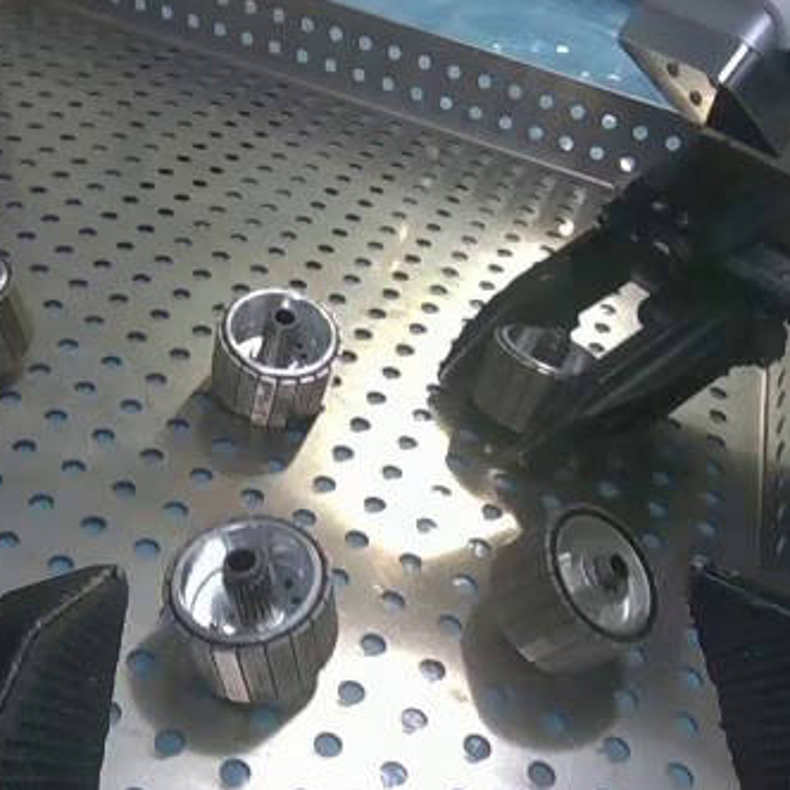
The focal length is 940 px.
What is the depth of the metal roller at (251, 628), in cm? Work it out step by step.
Actual span ≈ 4.0 cm
Endpoints: (251, 517), (251, 703)
Span in pixels = 703 - 517 = 186 px
Depth = focal length × actual span / span in pixels = 940 × 4.0 / 186 = 20.2 cm
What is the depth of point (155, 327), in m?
0.296
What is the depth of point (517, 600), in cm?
21.8
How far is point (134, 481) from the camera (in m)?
0.247
